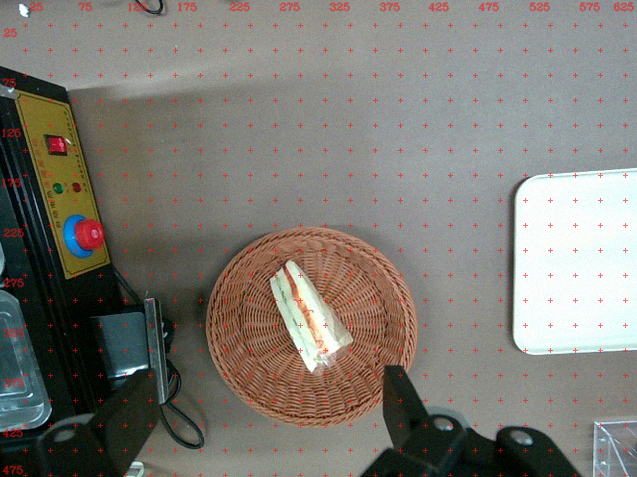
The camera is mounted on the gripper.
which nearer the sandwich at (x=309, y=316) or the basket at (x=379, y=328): sandwich
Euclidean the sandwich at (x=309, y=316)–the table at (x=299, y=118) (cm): 26.9
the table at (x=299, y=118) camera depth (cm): 53.3
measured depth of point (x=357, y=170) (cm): 54.2
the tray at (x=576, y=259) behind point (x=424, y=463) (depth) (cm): 46.5
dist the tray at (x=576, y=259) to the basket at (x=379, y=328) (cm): 29.8
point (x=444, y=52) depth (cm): 50.8
